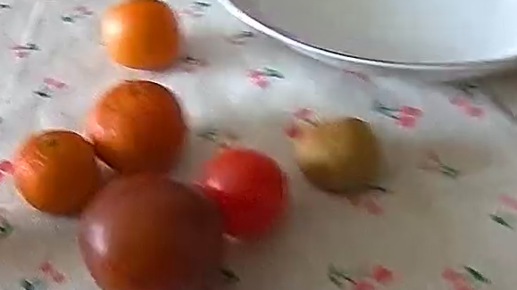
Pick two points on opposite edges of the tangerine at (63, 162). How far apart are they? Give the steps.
Real size ~ 2.8 cm
Opposite edges: (30, 204), (84, 137)
Size in pixels = sqrt((84 - 30)**2 + (204 - 137)**2) = 86 px
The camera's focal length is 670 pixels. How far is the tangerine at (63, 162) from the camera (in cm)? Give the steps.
Depth = focal length * real size / size in pixels = 670 * 2.8 / 86 = 21.8 cm
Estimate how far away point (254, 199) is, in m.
0.20
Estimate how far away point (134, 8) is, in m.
0.25
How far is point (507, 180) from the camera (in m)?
0.21
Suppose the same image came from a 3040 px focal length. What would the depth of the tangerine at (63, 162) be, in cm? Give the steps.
Depth = focal length * real size / size in pixels = 3040 * 2.8 / 86 = 99.0 cm
